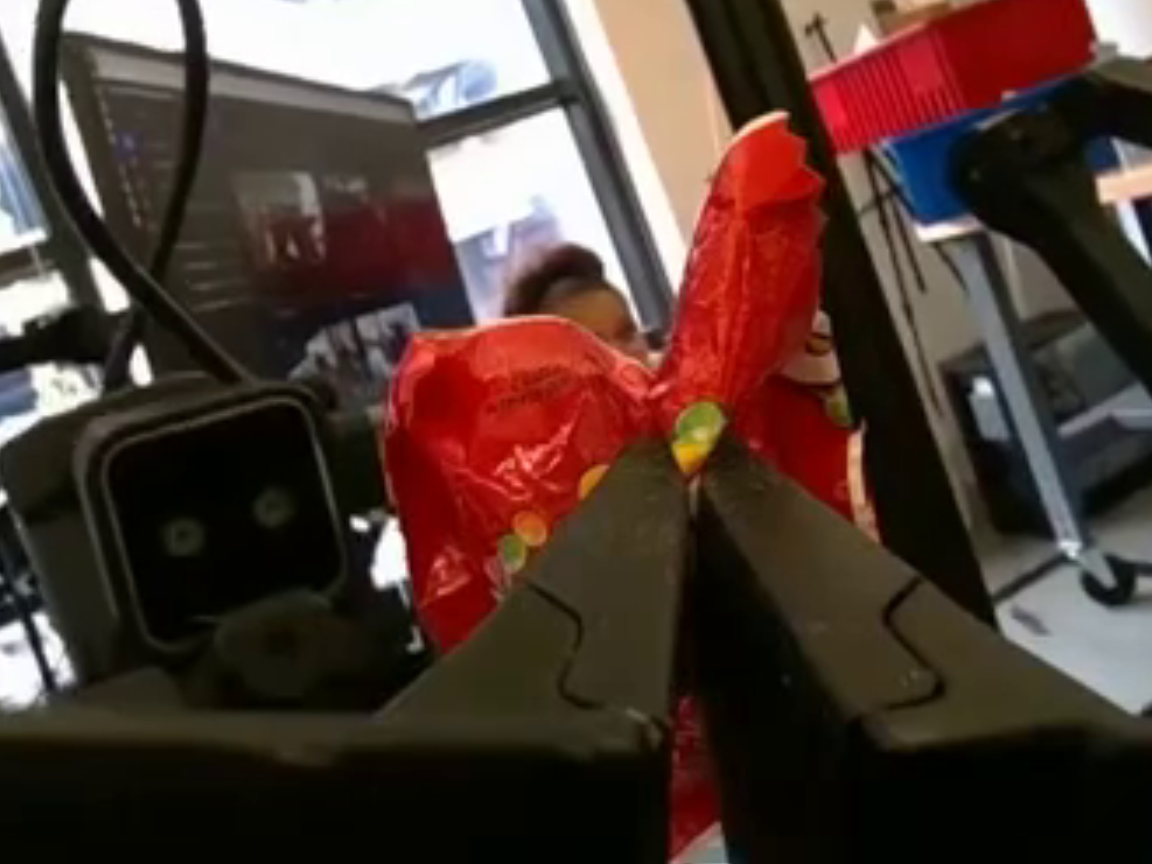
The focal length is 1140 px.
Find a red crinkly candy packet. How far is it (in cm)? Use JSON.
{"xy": [519, 400], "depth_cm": 12.2}
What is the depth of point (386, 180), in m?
1.193
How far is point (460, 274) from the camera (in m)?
1.310
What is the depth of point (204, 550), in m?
0.225
